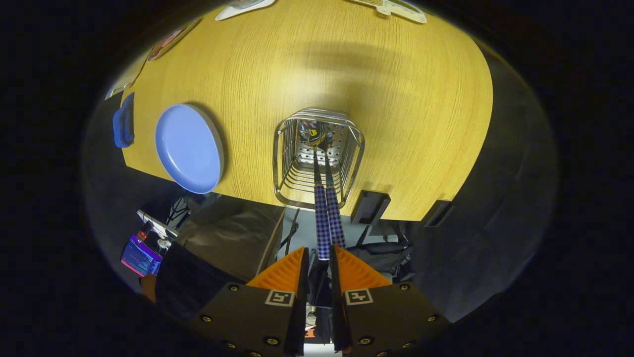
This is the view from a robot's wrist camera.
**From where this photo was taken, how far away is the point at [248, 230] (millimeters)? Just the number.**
419

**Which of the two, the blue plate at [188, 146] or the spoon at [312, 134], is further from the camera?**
blue plate

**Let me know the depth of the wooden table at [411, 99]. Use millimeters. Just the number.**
180

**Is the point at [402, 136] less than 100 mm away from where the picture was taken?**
No

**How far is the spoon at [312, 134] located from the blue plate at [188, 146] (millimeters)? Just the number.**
260

